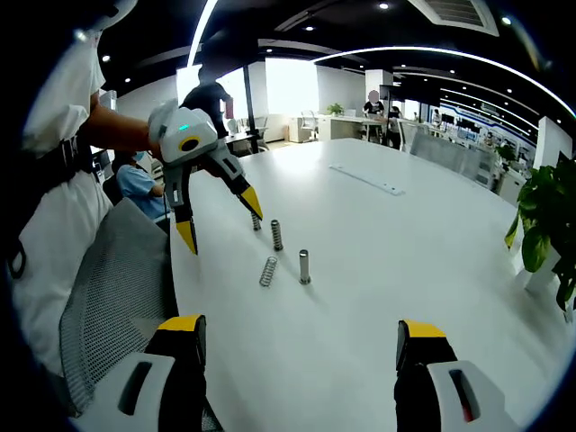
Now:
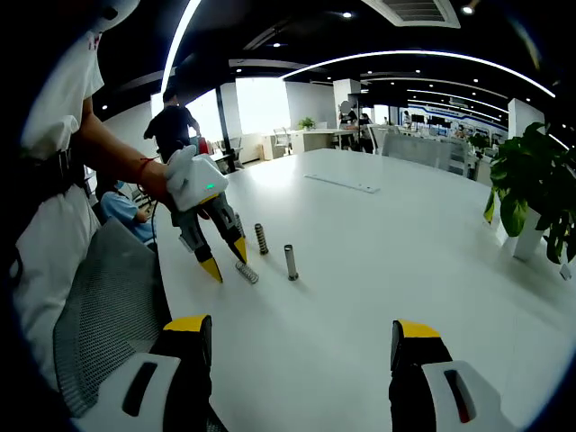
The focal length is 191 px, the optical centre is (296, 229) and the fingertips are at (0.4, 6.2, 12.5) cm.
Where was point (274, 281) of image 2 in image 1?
[286, 281]
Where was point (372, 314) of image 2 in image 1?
[379, 328]
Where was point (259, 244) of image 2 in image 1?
[274, 240]
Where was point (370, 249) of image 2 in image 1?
[387, 260]
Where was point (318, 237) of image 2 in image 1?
[335, 238]
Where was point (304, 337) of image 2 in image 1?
[308, 344]
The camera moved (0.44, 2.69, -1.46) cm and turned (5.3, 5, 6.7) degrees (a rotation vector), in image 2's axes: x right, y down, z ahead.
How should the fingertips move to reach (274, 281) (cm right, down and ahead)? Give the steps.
In image 1: (286, 281)
Lens distortion: small
Without the rotation = (286, 281) rotated by (-5.3, -5, -6.7) degrees = (276, 303)
Parallax in y = 303 - 281 = 22 px
Pixels from centre = 303 - 229 = 74 px
Depth = (focal length × move down - pixels from centre × move ahead) / parallax = (191 × 2.69 - 74 × (-1.46)) / 22 = (513.79 - (-108.04)) / 22 = 621.83 / 22 = 28.3 cm
Right of the camera = (x - centre x) × depth / focal length = (274 - 296) × 28.3 / 191 = -3.3 cm
Down from the camera = (y - centre y) × depth / focal length = (281 - 229) × 28.3 / 191 = 7.7 cm
Offset = (right, down, depth) - fingertips = (-3.3, 7.7, 28.3) - (0.4, 6.2, 12.5) = (-3.7, 1.5, 15.8) cm
Would the fingertips close on that exact spot? no
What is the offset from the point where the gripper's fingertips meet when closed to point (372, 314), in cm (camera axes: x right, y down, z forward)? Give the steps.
In image 1: (379, 328)
Lens distortion: too large to triangulate
Depth by eye ≈ 21.2 cm
Right of the camera ≈ 9.6 cm
Down from the camera ≈ 10.7 cm
Offset = (right, down, depth) - fingertips = (9.6, 10.7, 21.2) - (0.4, 6.2, 12.5) = (9.2, 4.5, 8.7) cm
Would the fingertips close on that exact spot? no
